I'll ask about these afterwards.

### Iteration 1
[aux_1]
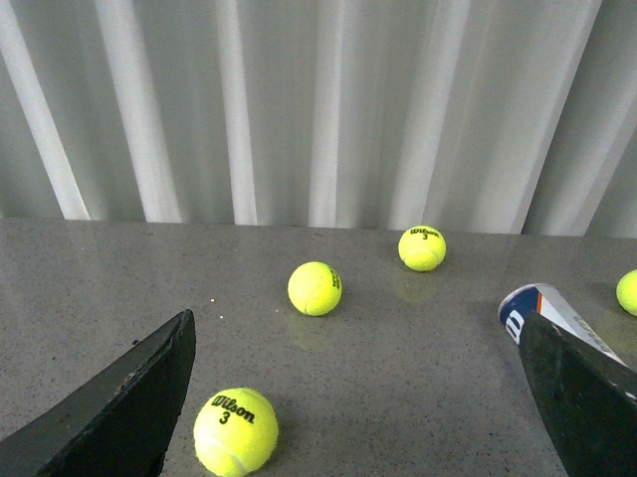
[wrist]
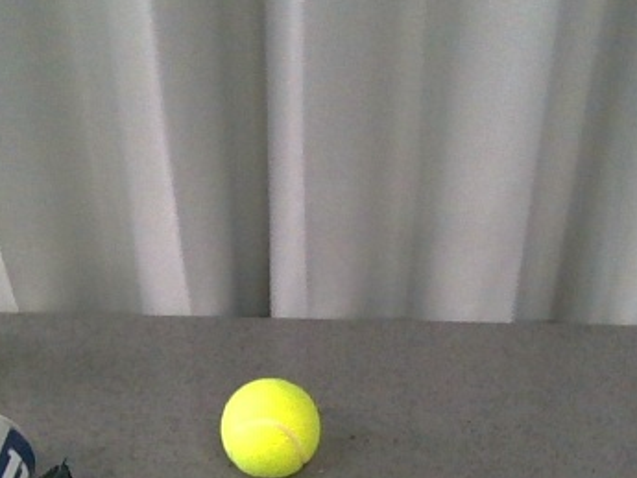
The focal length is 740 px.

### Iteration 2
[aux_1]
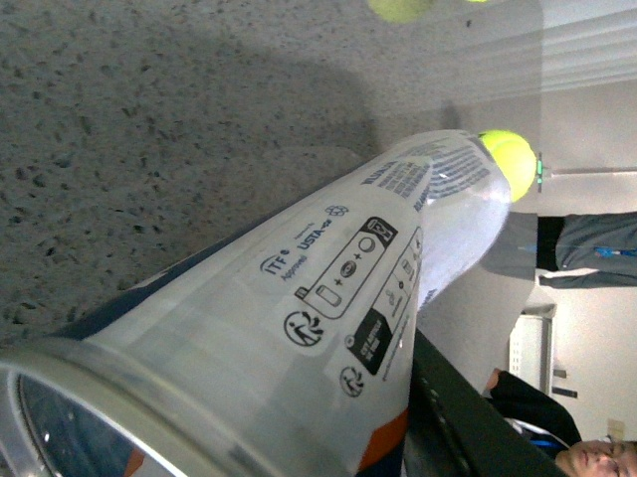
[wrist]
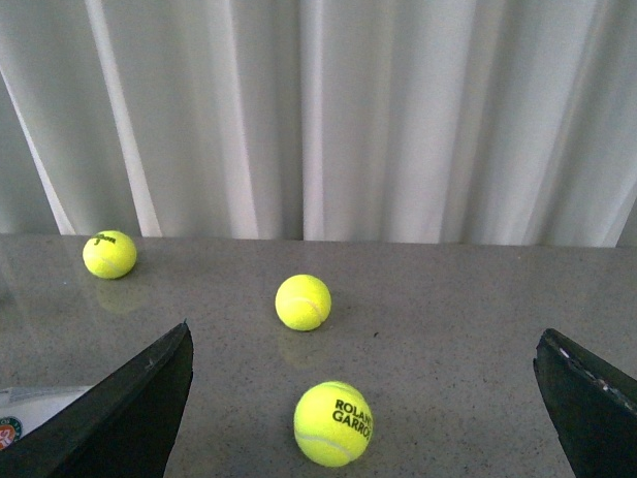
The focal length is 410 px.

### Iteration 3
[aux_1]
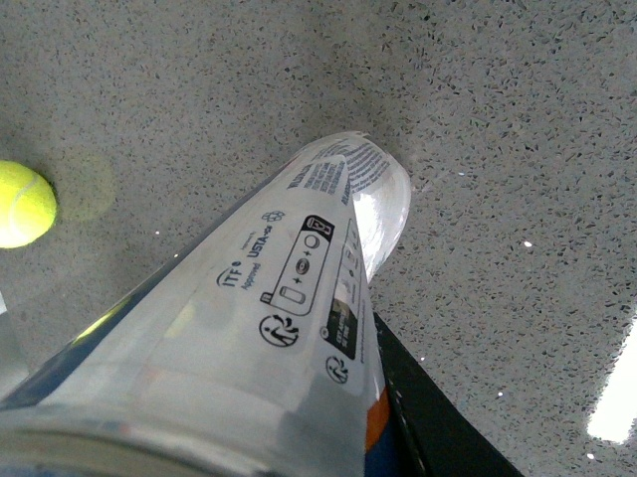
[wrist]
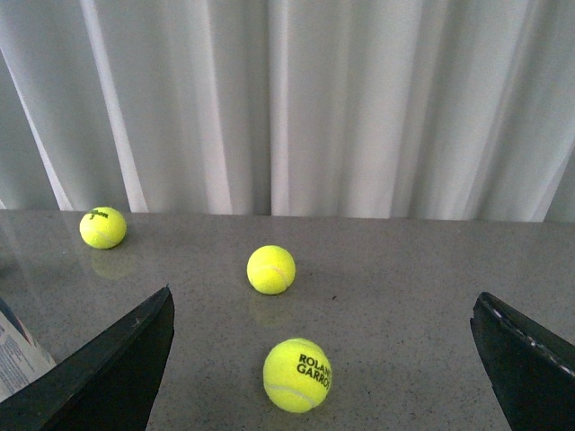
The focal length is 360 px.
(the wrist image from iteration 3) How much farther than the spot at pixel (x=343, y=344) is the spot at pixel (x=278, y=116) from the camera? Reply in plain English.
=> About 168 millimetres.
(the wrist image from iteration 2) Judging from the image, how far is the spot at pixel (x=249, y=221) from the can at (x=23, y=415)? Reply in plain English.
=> Looks like 394 millimetres.
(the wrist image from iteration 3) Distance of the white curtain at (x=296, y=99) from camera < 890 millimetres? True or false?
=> true
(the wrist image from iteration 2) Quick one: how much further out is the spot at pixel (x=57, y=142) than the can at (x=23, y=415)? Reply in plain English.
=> About 230 millimetres.
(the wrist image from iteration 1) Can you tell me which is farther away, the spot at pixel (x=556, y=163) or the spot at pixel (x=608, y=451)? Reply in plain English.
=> I think the spot at pixel (x=556, y=163).
